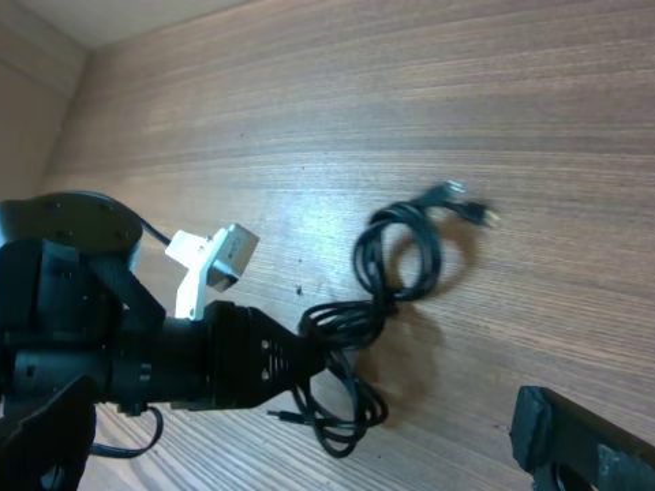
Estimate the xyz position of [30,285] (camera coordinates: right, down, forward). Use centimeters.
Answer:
(-14.2, 1.9, 20.5)

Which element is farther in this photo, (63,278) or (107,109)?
(107,109)

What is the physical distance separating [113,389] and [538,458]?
0.762 ft

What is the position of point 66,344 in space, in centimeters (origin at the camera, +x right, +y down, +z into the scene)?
(-14.0, 5.3, 23.1)

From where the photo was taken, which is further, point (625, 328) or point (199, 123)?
point (199, 123)

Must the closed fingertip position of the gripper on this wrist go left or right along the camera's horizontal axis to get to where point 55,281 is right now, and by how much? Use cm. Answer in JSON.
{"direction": "left", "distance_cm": 12.8}

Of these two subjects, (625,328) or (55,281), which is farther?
(625,328)

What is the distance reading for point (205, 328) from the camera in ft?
0.928

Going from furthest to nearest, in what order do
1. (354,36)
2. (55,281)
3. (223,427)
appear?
(354,36) > (223,427) > (55,281)

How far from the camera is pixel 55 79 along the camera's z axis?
2.802ft

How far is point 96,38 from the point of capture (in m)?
0.851

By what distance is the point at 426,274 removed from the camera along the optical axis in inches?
14.72

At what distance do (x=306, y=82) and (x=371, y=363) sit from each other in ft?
1.083

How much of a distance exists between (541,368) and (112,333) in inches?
11.07

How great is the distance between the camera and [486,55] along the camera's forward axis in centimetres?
40.2

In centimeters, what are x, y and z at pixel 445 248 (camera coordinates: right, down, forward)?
(9.8, 0.3, 37.4)

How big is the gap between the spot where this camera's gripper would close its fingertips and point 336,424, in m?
0.293

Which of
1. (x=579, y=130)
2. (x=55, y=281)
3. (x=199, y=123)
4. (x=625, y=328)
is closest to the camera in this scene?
(x=55, y=281)

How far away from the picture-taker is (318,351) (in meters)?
0.345

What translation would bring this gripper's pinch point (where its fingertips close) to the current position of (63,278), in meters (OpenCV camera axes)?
(-0.124, -0.018, 0.114)

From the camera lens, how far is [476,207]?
14.51 inches

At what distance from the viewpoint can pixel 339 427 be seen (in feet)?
1.196

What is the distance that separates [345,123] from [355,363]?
246mm

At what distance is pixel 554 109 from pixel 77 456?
385 millimetres

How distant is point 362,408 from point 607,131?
28.3 centimetres

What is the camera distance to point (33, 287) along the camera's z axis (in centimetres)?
20.6

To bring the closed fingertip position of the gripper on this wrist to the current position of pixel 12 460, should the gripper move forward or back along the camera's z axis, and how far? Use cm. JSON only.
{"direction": "back", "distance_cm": 2.8}
